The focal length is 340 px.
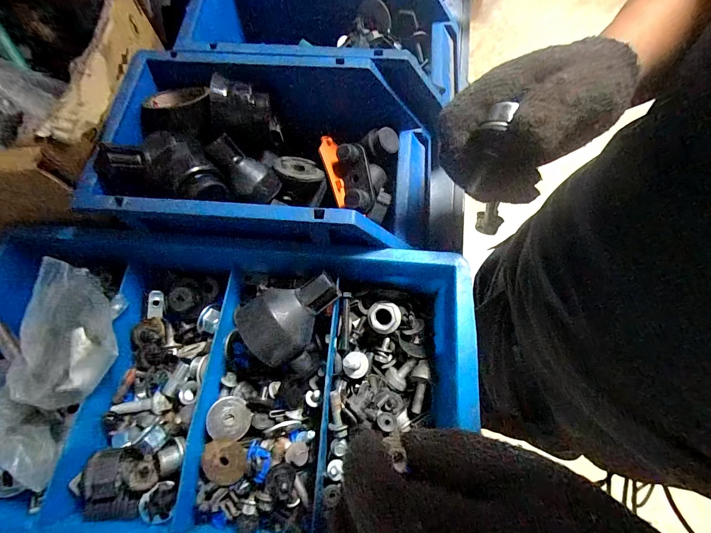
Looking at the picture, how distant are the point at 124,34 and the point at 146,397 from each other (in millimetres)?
280

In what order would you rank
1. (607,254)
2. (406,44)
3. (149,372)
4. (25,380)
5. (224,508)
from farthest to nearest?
1. (406,44)
2. (607,254)
3. (149,372)
4. (224,508)
5. (25,380)

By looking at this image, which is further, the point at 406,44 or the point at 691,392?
the point at 406,44

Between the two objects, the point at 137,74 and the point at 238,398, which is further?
the point at 137,74

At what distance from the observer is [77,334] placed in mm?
218

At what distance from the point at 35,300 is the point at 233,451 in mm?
149

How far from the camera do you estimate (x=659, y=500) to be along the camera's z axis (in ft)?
1.342

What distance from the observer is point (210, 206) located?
22.5 cm

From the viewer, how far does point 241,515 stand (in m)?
0.221

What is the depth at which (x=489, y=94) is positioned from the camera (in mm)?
216

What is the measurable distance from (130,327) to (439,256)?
0.794ft

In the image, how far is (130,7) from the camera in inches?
10.98

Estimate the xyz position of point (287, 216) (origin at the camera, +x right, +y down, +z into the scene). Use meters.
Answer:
(-0.044, -0.032, 0.221)

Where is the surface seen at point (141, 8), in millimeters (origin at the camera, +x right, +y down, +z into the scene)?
(-187, -226, 299)

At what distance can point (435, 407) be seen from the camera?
25.1cm

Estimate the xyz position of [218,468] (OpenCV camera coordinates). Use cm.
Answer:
(-8.8, 13.1, 22.1)

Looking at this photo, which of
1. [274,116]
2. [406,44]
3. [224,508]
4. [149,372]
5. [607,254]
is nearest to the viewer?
[224,508]

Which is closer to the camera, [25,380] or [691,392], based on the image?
[25,380]

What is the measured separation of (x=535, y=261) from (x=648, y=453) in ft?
0.628

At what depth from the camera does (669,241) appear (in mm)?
308

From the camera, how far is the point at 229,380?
251 mm

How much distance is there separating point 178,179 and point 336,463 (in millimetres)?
231

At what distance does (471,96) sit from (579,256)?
0.223m
